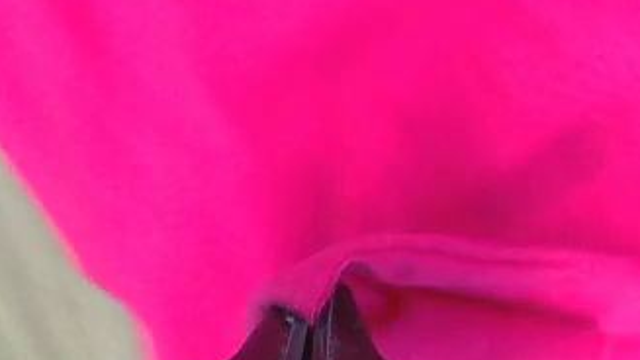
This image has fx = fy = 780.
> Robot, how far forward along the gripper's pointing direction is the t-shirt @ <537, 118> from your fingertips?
Approximately 0.079 meters.
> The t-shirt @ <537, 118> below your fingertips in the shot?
No.
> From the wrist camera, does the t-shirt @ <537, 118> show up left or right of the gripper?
Right.
